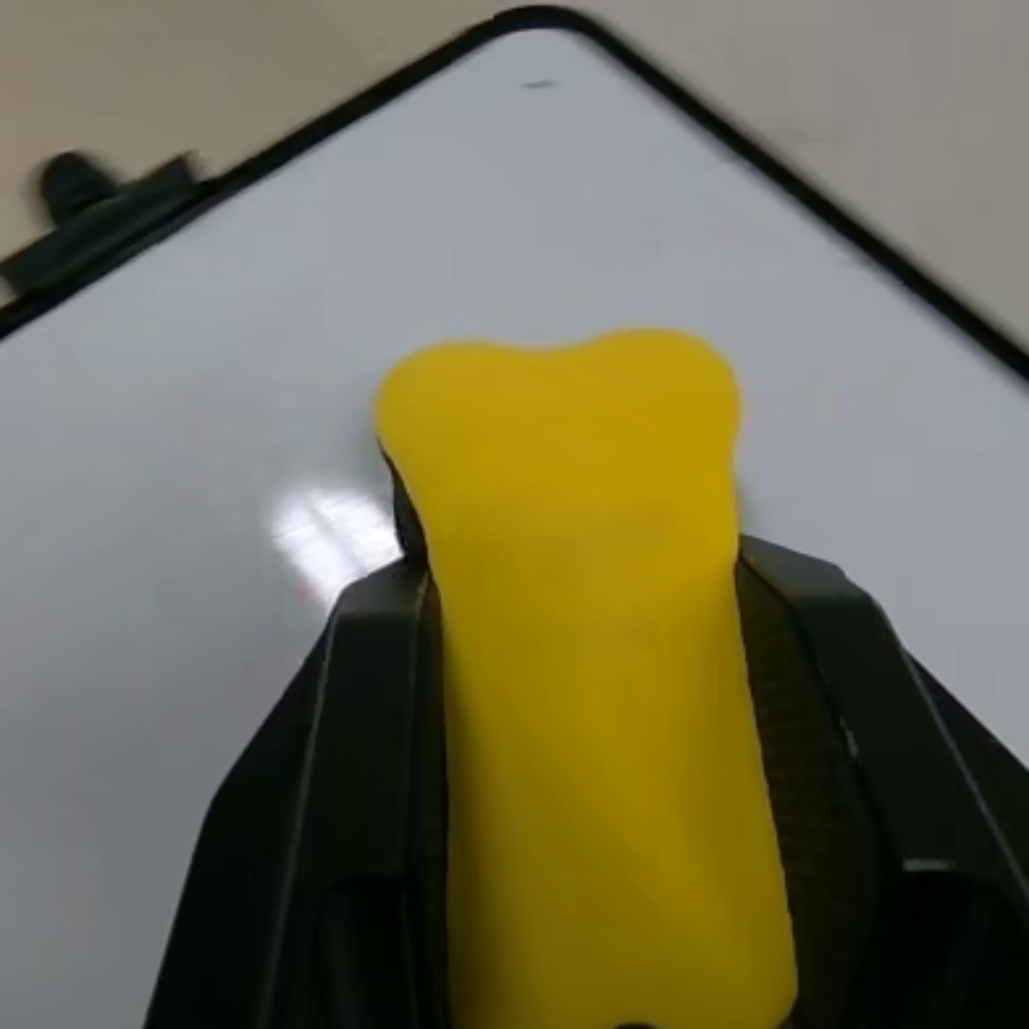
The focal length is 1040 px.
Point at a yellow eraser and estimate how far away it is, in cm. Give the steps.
Location: (573, 521)
Edge pixels: (551, 347), (636, 1021)
Size in pixels = √((636 - 551)² + (1021 - 347)²) = 679 px
Actual size ≈ 6.4 cm
Distance from the camera = focal length · actual size / size in pixels = 1040 · 6.4 / 679 = 9.8 cm
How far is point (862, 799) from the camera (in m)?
0.065
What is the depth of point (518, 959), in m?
0.083
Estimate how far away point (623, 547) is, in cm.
9.7
